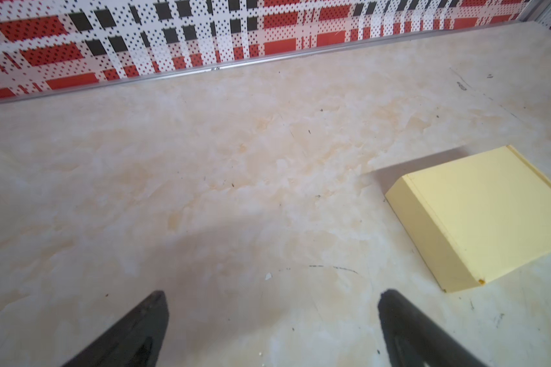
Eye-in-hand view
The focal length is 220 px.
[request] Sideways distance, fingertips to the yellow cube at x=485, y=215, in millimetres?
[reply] 203 mm right
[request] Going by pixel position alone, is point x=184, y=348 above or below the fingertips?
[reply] below
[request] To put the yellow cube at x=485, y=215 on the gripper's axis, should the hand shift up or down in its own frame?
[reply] down
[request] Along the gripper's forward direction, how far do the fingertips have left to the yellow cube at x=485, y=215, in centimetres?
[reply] approx. 10.8 cm
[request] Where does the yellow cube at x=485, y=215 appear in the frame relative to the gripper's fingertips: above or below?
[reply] above
